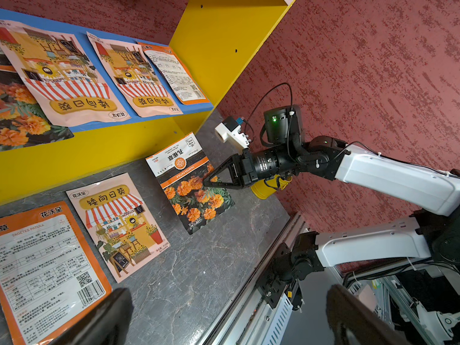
### left or right to line up w/ the orange-edged bag seen at (31,246)? Answer in JSON.
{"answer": "left"}

### Tell me whether the jaws would still fall short of the orange-edged bag seen at (31,246) once pushed 12 in along their axis. Answer in JSON.
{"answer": false}

